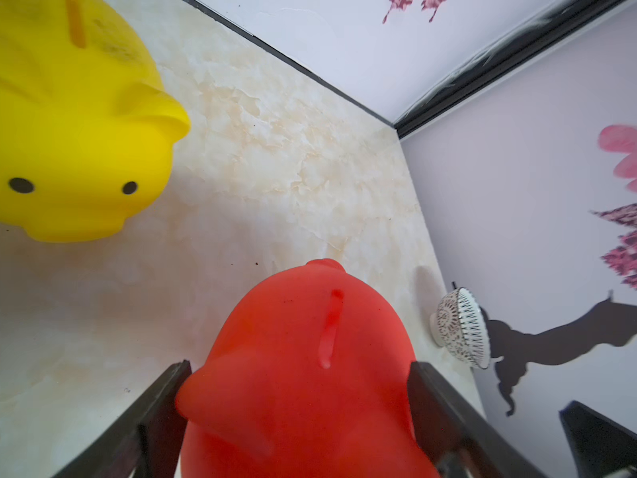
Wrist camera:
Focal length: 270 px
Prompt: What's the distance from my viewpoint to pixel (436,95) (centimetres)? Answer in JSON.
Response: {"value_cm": 65}

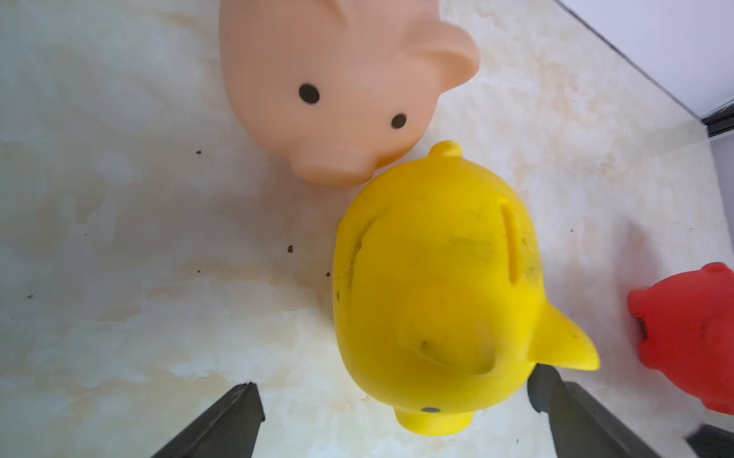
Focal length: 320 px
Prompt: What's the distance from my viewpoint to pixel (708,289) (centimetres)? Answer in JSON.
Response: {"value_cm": 26}

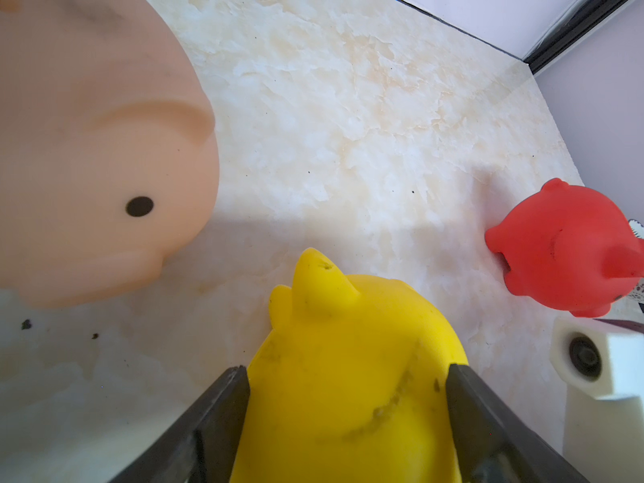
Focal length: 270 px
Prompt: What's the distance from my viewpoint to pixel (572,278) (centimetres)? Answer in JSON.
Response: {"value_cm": 22}

